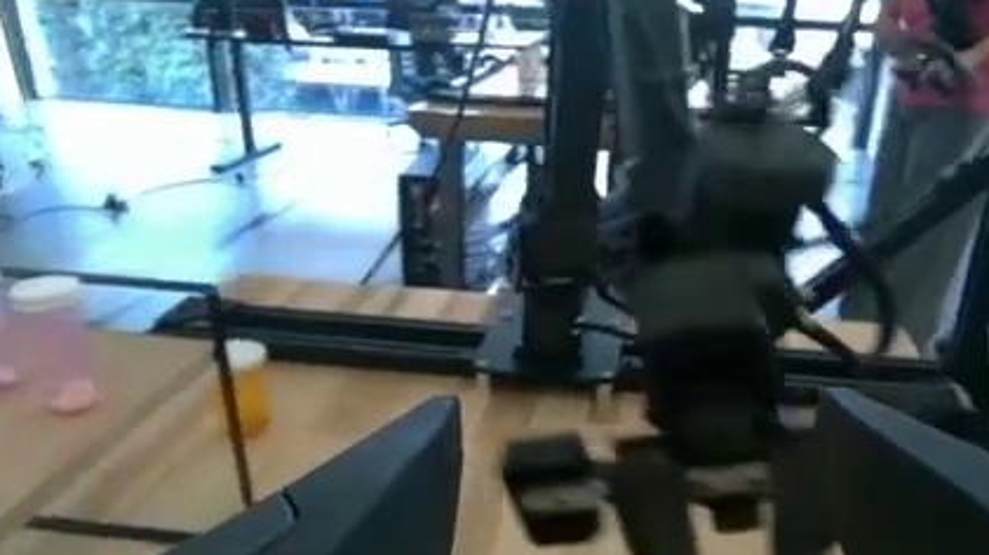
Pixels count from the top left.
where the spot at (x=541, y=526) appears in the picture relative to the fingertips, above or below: Below.
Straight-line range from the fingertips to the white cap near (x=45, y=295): 32cm.
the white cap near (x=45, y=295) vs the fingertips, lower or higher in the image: Higher.
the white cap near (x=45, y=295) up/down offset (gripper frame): Down: 6cm.
